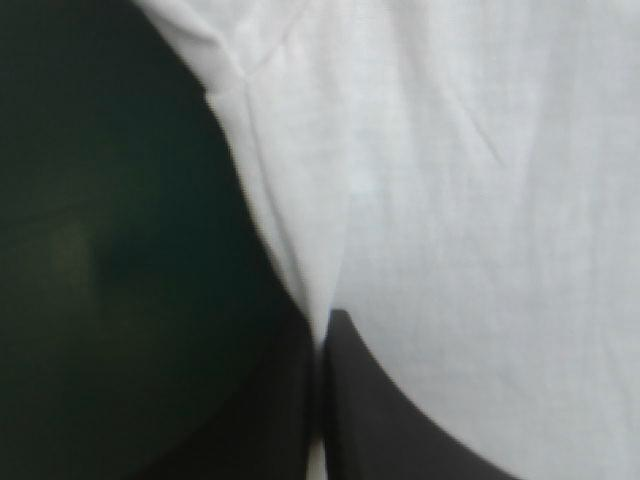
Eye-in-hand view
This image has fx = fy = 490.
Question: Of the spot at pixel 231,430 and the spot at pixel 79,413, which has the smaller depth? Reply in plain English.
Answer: Comparing how far the spot at pixel 231,430 and the spot at pixel 79,413 are from the camera, the nearer is the spot at pixel 231,430.

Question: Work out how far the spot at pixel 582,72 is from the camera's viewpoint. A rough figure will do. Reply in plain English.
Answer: The depth of the spot at pixel 582,72 is 11cm.

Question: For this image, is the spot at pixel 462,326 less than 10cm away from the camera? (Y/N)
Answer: N

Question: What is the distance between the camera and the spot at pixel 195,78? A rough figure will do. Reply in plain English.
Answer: Seen from the camera, the spot at pixel 195,78 lies at a depth of 11cm.

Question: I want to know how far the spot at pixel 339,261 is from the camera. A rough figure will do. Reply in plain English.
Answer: The distance between the lens and the spot at pixel 339,261 is 12cm.

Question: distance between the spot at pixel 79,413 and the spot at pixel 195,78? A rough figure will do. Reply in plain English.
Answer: The Euclidean distance from the spot at pixel 79,413 to the spot at pixel 195,78 measures 9cm.

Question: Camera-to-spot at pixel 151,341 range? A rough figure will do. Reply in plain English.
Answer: The distance between the camera and the spot at pixel 151,341 comes out to 12cm.

